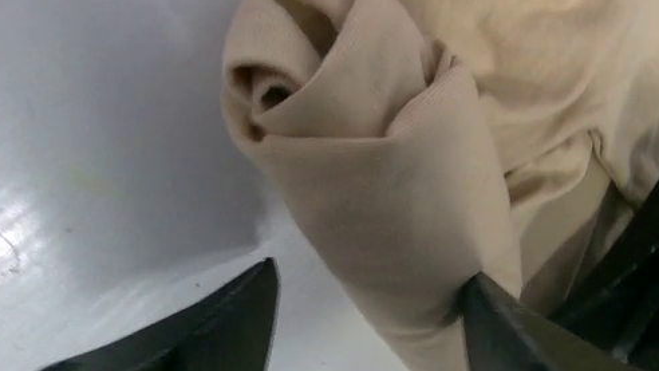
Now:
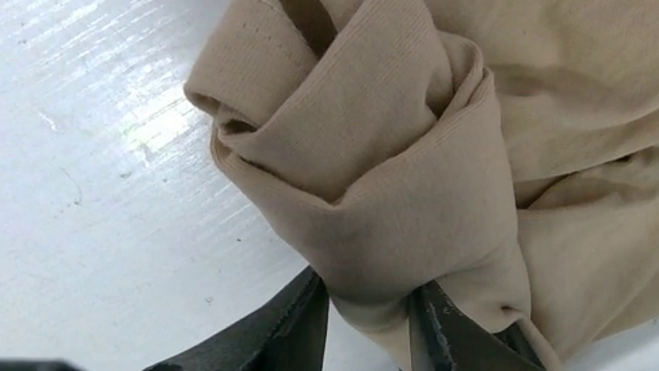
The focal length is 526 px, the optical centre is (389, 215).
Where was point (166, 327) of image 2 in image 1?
out of view
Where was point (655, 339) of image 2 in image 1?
hidden
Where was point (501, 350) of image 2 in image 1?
on the gripper
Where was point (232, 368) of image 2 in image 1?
on the gripper
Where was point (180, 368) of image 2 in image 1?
on the gripper
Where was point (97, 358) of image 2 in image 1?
out of view
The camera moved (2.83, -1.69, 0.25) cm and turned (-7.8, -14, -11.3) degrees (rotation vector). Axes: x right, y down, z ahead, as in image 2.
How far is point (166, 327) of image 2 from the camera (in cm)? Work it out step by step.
Same point in image 1: out of view, so can't triangulate
Estimated depth ≈ 18.8 cm
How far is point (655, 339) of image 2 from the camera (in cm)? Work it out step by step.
Same point in image 1: hidden, so can't triangulate
Estimated depth ≈ 27.3 cm
